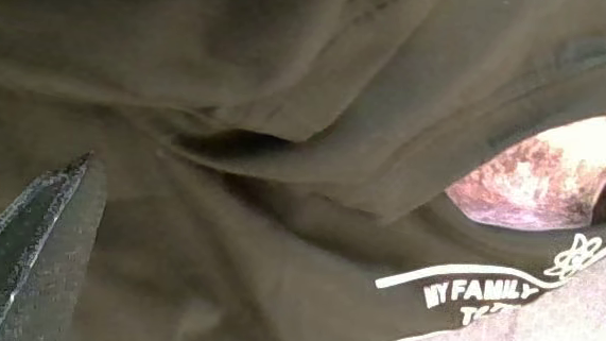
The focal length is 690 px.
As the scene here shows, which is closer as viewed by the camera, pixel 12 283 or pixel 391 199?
pixel 12 283

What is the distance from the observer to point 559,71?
201 mm

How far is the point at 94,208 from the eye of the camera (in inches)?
4.65

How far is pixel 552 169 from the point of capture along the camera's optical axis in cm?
24.2

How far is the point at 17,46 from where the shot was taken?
0.119m

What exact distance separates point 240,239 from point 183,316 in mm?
26

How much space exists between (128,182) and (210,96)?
55mm

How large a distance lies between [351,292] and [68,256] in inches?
4.54

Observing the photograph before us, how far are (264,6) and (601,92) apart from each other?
0.436ft

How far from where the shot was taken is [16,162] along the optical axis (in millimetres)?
159

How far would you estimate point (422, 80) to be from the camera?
0.571 ft

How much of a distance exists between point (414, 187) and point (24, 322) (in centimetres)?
12.5

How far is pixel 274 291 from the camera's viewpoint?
0.634ft

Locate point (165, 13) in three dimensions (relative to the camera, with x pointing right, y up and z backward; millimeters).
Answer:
(-23, 26, -116)

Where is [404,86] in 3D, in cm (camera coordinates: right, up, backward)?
(2.5, 2.1, -17.2)

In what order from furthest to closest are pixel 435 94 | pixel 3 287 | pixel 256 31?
pixel 435 94, pixel 256 31, pixel 3 287

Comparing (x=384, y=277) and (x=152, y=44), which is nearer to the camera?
(x=152, y=44)

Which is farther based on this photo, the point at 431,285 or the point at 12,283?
the point at 431,285

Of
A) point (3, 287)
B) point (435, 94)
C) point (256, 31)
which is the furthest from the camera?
point (435, 94)

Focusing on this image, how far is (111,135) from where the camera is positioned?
0.168 m

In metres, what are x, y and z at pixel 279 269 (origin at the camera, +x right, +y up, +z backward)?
(-0.007, -0.028, -0.192)

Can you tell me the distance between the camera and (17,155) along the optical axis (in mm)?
159

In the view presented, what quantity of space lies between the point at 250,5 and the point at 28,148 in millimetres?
73
